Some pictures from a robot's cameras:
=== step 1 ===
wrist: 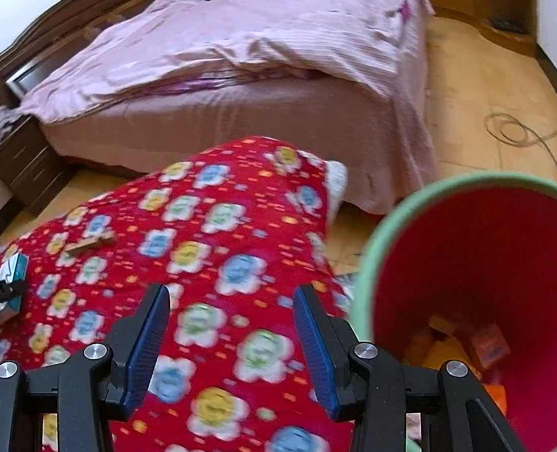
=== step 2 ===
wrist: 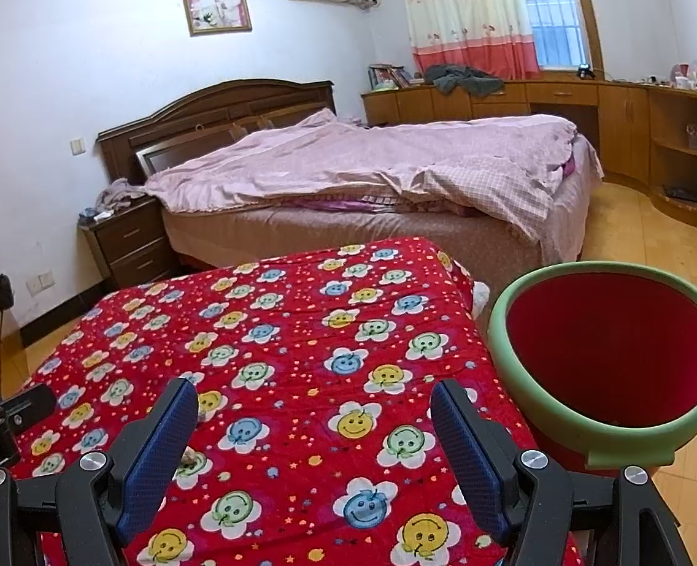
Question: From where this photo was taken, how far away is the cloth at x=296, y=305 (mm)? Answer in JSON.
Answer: {"result_mm": 440}

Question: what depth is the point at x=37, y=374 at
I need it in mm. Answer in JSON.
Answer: {"result_mm": 375}

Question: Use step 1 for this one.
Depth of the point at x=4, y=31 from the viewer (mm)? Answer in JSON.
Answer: {"result_mm": 1172}

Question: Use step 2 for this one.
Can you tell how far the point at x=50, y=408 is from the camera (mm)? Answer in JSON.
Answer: {"result_mm": 147}

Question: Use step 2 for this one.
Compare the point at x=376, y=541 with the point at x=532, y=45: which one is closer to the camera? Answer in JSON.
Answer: {"result": "point at x=376, y=541"}

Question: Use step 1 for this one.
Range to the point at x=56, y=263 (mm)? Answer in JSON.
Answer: {"result_mm": 320}

